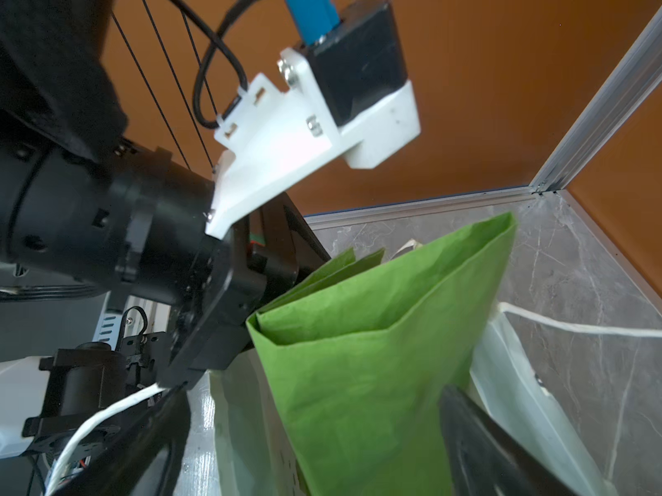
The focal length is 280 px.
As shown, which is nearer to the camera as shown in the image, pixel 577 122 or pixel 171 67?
pixel 171 67

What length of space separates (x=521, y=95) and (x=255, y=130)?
20.27 inches

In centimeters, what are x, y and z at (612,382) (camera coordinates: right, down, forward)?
(36.2, 16.2, 38.6)

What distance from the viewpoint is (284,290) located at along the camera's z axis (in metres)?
0.107

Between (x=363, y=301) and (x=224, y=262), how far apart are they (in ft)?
0.160

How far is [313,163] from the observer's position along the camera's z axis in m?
0.099

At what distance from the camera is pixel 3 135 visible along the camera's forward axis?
0.252 feet

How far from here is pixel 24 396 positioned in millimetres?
219

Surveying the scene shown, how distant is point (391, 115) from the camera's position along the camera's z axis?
102mm

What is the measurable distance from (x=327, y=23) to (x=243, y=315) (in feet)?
0.304

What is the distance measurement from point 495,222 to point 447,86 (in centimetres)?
40.2

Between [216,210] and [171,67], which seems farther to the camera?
[171,67]

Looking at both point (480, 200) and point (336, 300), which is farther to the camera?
point (480, 200)

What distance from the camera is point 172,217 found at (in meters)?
0.100

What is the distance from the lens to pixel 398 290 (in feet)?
0.300

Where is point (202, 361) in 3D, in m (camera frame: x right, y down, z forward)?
(-0.049, 0.040, 0.103)

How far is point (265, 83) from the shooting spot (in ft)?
0.317
